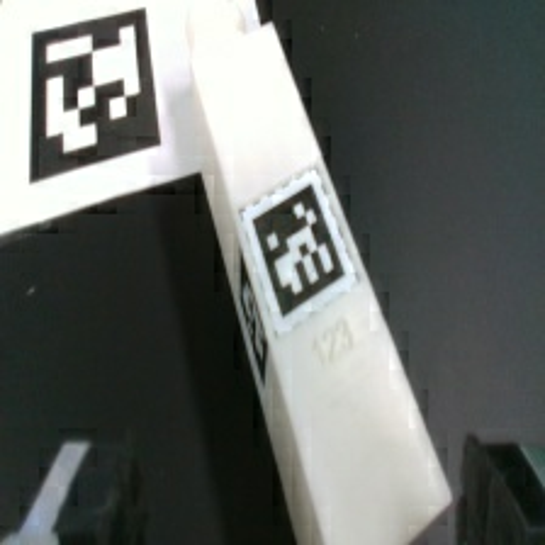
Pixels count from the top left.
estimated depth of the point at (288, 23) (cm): 18.2
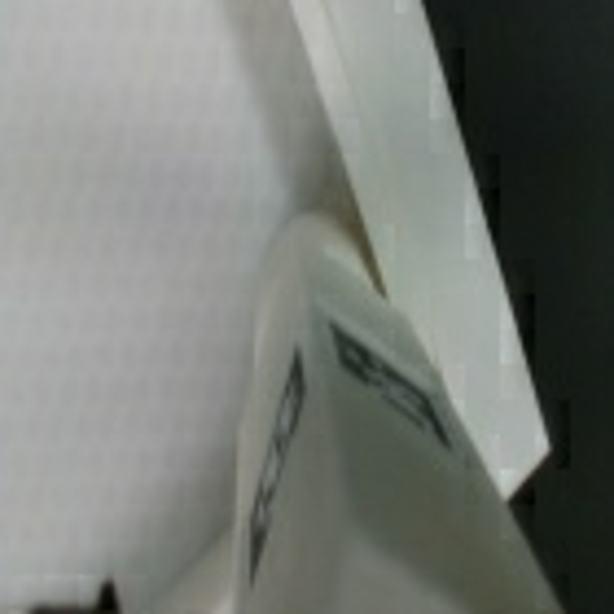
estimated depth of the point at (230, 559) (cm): 19.7
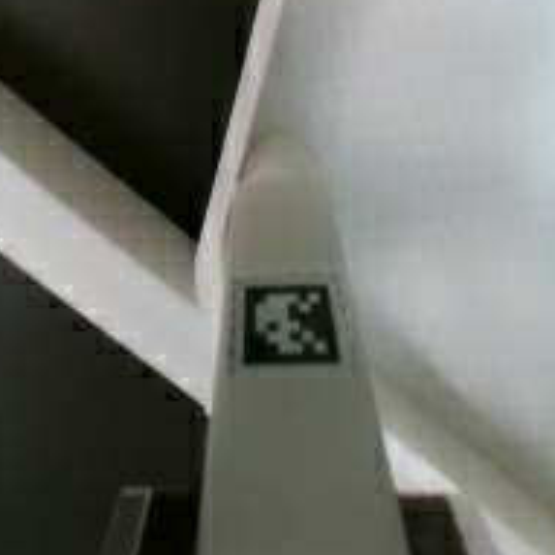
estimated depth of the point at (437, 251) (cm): 18.5
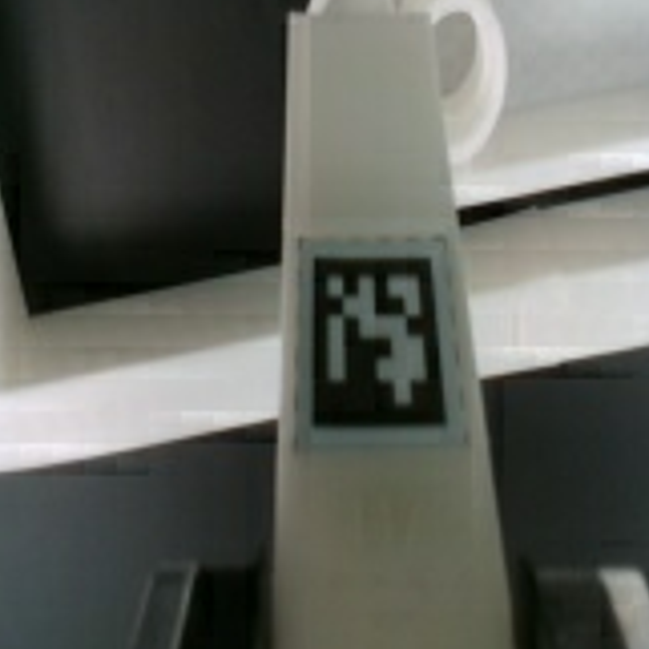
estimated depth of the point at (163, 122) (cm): 23.4
